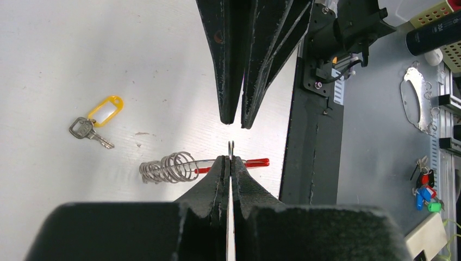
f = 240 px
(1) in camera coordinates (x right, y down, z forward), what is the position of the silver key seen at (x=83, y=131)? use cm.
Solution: (-18.3, -0.1, 28.6)
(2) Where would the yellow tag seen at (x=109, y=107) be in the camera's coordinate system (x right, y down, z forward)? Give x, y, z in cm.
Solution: (-16.0, -3.2, 30.2)
